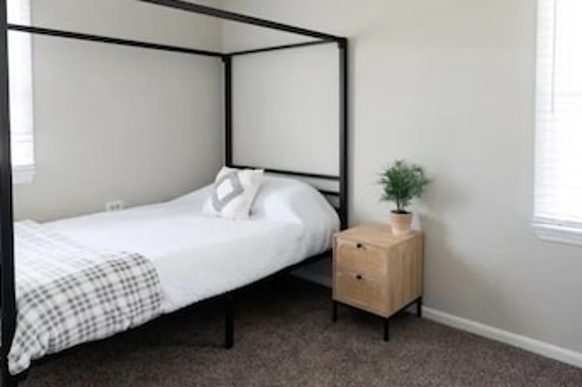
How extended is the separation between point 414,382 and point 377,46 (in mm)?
1860

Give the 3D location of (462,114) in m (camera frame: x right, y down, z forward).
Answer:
(0.95, -0.43, 2.30)

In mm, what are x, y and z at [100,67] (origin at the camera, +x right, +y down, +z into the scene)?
(-1249, -877, 3177)

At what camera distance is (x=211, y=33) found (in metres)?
3.71

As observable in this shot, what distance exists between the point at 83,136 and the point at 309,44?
1.61 metres

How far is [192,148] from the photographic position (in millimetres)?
3692

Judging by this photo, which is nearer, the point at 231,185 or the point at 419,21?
the point at 419,21

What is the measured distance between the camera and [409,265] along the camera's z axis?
2528 millimetres

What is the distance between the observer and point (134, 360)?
2.44 meters

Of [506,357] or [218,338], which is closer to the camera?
[506,357]

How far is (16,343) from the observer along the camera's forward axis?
1828 millimetres

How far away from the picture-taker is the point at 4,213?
171 cm

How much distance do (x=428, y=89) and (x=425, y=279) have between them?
44.5 inches

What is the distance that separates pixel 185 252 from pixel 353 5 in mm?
1787

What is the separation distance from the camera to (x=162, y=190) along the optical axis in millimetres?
3604

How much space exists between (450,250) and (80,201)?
2.40 metres

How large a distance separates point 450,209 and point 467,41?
0.94m

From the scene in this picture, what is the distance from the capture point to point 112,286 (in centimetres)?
205

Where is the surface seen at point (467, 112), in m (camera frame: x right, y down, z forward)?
(0.97, -0.44, 2.28)

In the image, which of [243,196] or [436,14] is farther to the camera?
[243,196]

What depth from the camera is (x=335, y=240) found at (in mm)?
2622

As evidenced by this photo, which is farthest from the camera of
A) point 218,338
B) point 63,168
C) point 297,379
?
point 63,168

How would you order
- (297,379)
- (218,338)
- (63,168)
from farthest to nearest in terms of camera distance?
(63,168)
(218,338)
(297,379)
